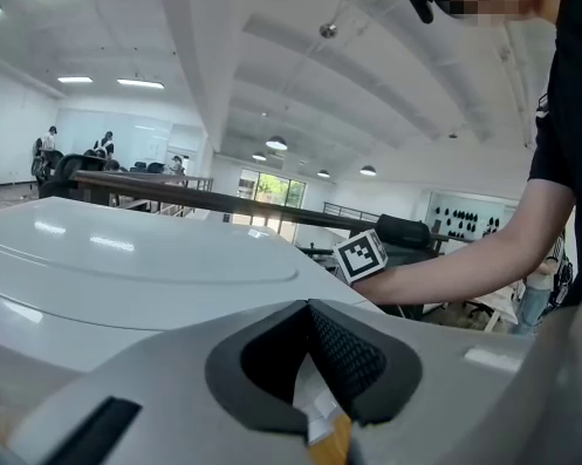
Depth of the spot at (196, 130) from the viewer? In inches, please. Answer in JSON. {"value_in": 166.3}
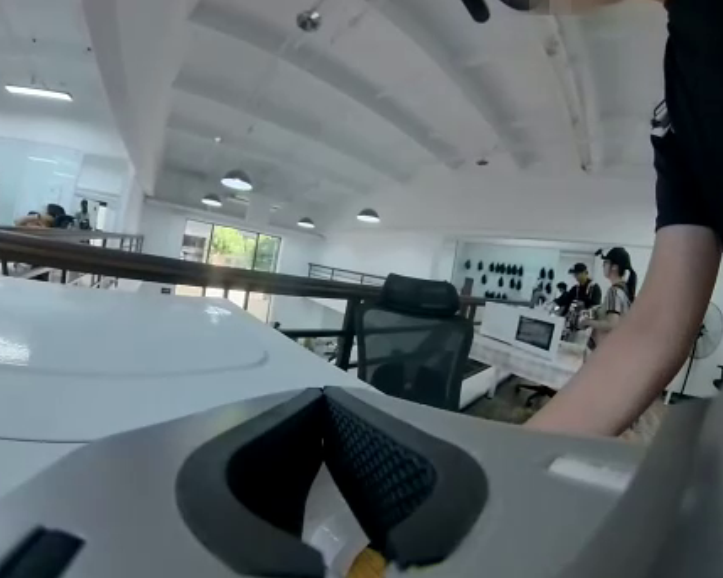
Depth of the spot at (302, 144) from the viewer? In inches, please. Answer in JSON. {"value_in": 179.2}
